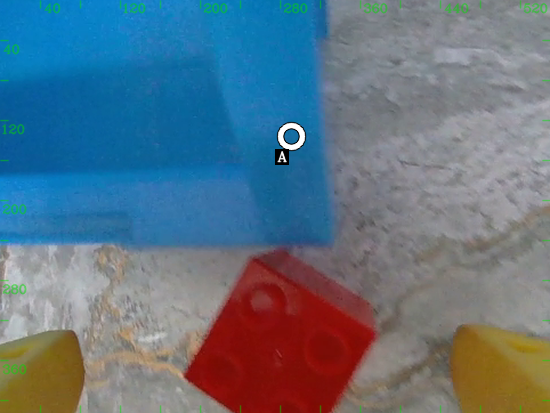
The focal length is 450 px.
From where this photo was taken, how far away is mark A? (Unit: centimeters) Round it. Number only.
6

